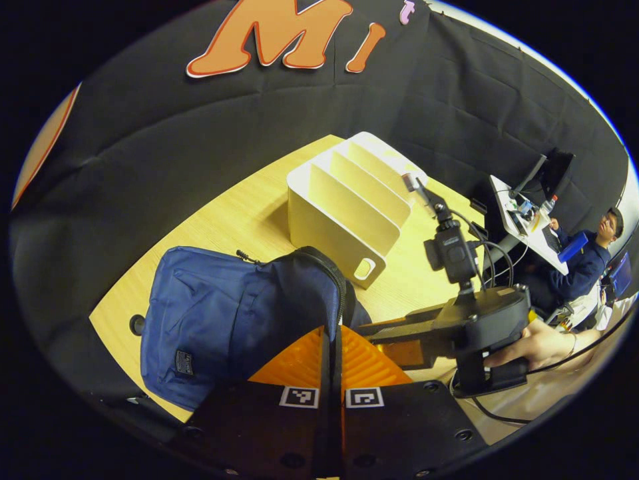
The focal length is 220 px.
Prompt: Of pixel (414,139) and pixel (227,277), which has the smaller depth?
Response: Pixel (414,139) and pixel (227,277) differ in depth, and the closer of them is pixel (227,277).

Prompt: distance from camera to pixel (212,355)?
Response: Pixel (212,355) sits 0.255 meters from the camera.

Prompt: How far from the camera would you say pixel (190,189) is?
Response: Pixel (190,189) lies at roughly 0.426 meters from the camera.

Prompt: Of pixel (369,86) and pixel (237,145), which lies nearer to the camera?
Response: For pixel (369,86) versus pixel (237,145), closer to the camera is pixel (237,145).

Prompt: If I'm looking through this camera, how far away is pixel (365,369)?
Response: Pixel (365,369) sits 0.086 meters from the camera.

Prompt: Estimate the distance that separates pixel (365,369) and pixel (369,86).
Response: The straight-line distance between pixel (365,369) and pixel (369,86) is 1.101 meters.

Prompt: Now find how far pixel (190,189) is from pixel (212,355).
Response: As the crow flies, pixel (212,355) to pixel (190,189) is 0.403 meters.

